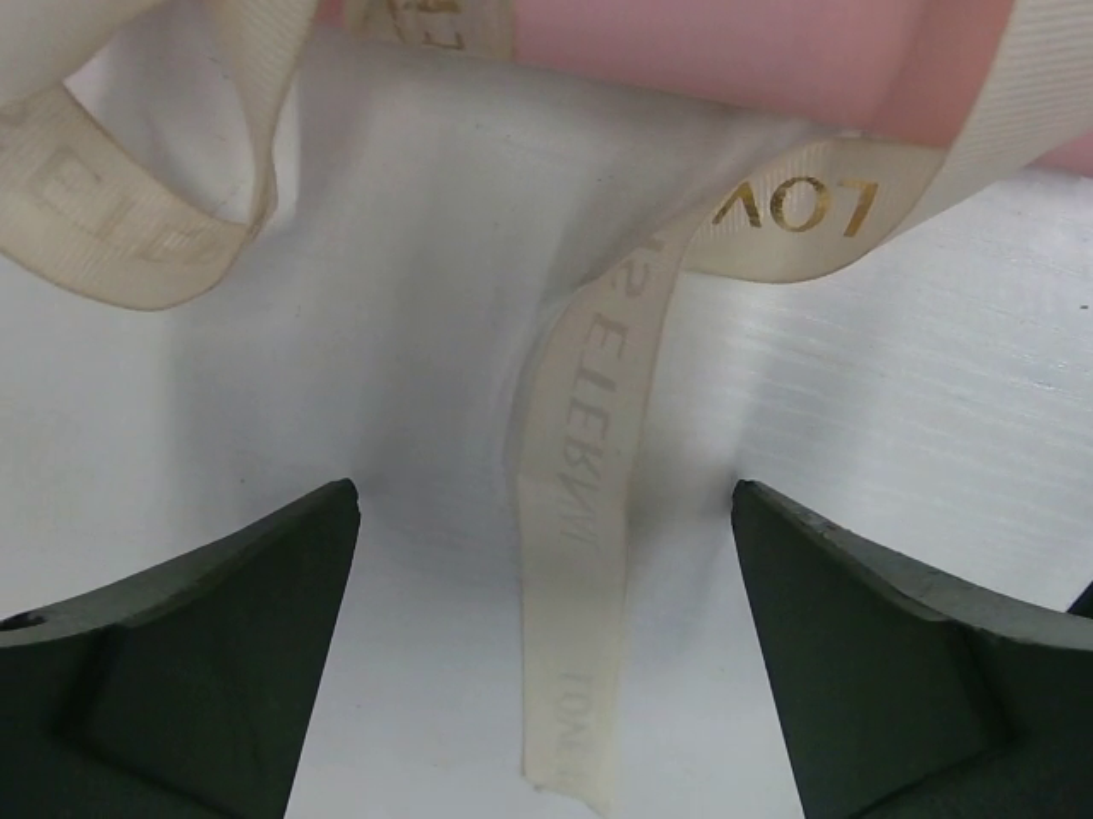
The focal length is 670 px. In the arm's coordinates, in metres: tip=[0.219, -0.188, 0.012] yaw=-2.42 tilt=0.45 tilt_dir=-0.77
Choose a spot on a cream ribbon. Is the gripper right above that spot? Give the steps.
Cream ribbon: pixel (89, 220)
Going straight down, the gripper lands at: (542, 497)
Offset right in the picture ~ -0.071 m
Offset up in the picture ~ 0.064 m
Picture right, in the arm's axes = (cos(yaw), sin(yaw)) = (cos(-2.42), sin(-2.42)) = (-0.751, -0.661)
Picture up, in the arm's axes = (-sin(yaw), cos(yaw)) = (0.661, -0.751)
Move = offset right * picture right + offset up * picture up = -0.071 * (-0.751, -0.661) + 0.064 * (0.661, -0.751) = (0.096, -0.001) m
Goal = tip + move = (0.219, -0.188) + (0.096, -0.001) = (0.315, -0.189) m
Distance to move = sqrt(0.096**2 + (-0.001)**2) = 0.096 m
Lined up (within 0.02 m)? 0.096 >= 0.02, so no
